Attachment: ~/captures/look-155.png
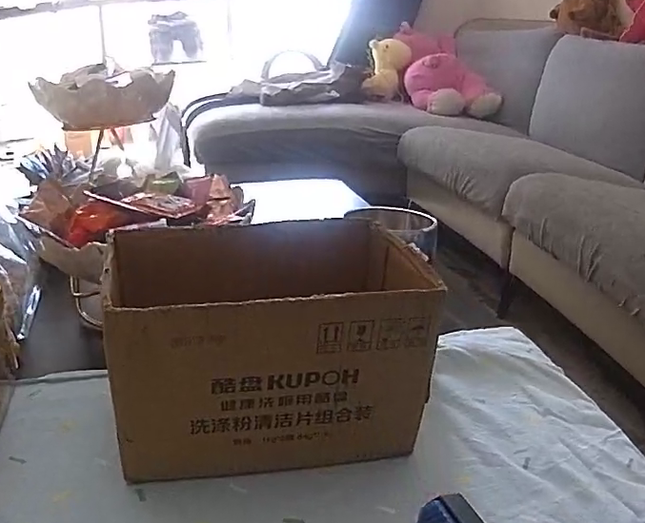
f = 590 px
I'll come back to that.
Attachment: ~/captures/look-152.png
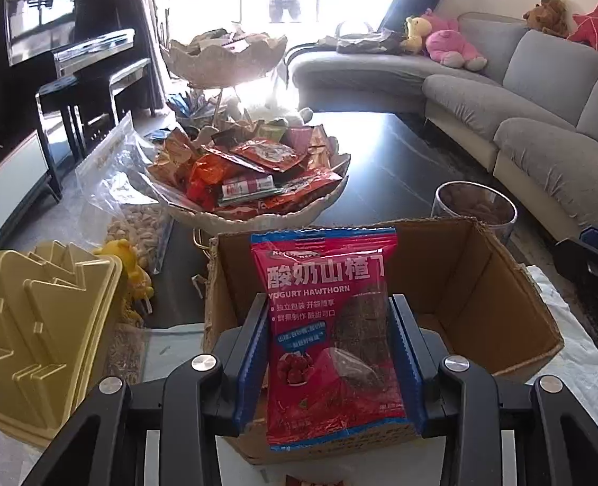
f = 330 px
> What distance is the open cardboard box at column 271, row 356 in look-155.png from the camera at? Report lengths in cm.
Depth: 38 centimetres.
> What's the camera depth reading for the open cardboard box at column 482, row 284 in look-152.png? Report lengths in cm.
About 26 centimetres.
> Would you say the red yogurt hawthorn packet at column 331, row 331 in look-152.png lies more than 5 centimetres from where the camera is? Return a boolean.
true
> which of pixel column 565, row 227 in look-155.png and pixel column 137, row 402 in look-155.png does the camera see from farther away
Pixel column 565, row 227 in look-155.png.
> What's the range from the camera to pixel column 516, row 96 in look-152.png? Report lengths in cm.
133 centimetres from the camera.
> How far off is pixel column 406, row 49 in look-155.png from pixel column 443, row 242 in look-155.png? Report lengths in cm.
It's about 110 centimetres.
